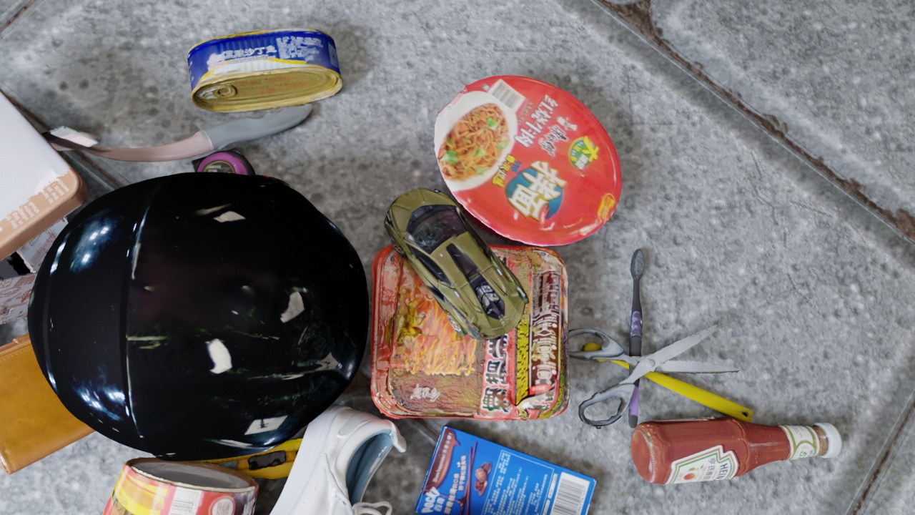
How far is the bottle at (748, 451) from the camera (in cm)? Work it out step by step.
Edge pixels: (630, 452), (841, 440)
True span ≈ 20.9 cm
Span in the image = √((841 − 630)² + (452 − 440)²) = 211 px
Focal length ≈ 660 px
Depth = focal length × true span ÷ span in the image = 660 × 20.9 ÷ 211 = 65.4 cm
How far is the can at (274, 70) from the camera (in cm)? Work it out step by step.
Edge pixels: (190, 80), (338, 63)
True span ≈ 15.0 cm
Span in the image = √((338 − 190)² + (80 − 63)²) = 149 px
Depth = focal length × true span ÷ span in the image = 660 × 15.0 ÷ 149 = 66.4 cm
